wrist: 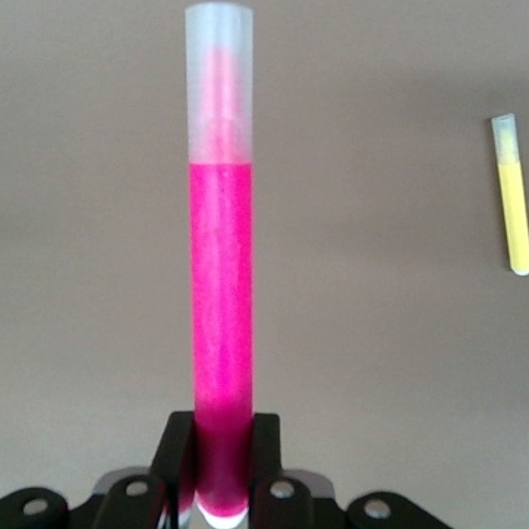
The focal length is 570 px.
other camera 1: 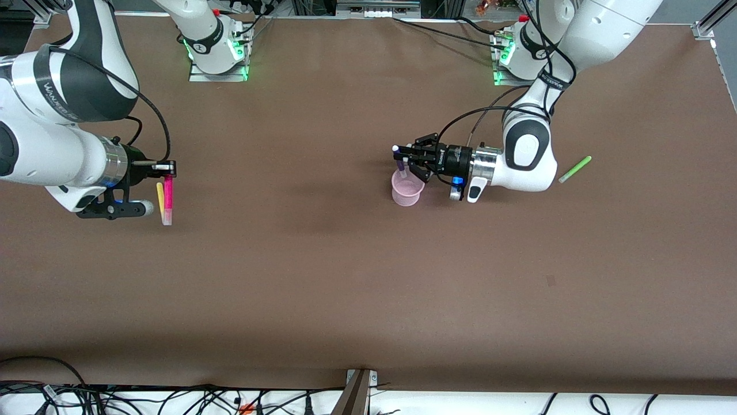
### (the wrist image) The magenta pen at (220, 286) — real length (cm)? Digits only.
12.6

